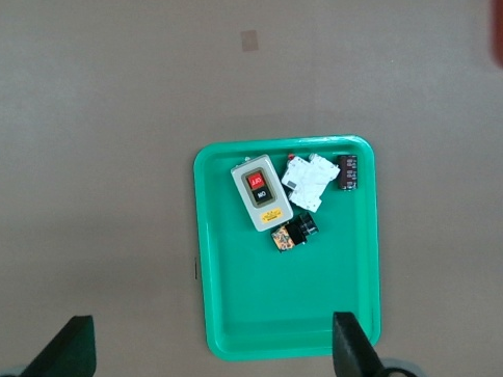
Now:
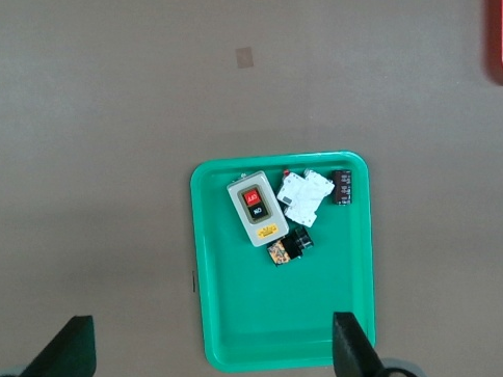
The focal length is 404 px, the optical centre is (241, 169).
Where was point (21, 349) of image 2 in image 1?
[20, 336]
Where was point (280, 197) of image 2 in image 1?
[284, 182]
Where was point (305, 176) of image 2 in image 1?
[310, 160]
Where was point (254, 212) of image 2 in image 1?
[258, 196]
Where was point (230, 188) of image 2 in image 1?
[233, 171]
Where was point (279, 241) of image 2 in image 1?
[283, 226]
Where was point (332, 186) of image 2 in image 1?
[337, 170]
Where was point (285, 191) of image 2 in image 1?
[289, 175]
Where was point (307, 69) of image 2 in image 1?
[312, 52]
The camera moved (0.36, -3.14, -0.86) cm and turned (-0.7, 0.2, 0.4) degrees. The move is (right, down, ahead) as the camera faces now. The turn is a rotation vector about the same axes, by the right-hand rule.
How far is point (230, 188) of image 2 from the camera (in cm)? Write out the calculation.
In image 1: (233, 171)
Lens distortion: small
Corrected for the turn = (233, 171) rotated by (0.7, -0.2, -0.4) degrees = (232, 166)
Shift in y = 166 - 188 = -22 px
Pixels from centre = 166 - 169 = -3 px
Depth = (focal length × move down - pixels from centre × move ahead) / shift = (404 × (-3.14) - (-3) × (-0.86)) / (-22) = (-1268.56 - 2.58) / (-22) = -1271.14 / (-22) = 57.8 cm
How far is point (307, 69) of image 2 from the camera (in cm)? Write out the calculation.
In image 1: (312, 52)
Lens distortion: small
Corrected for the turn = (312, 52) rotated by (0.7, -0.2, -0.4) degrees = (310, 46)
Shift in y = 46 - 69 = -23 px
Pixels from centre = 46 - 169 = -123 px
Depth = (focal length × move down - pixels from centre × move ahead) / shift = (404 × (-3.14) - (-123) × (-0.86)) / (-23) = (-1268.56 - 105.78) / (-23) = -1374.34 / (-23) = 59.8 cm
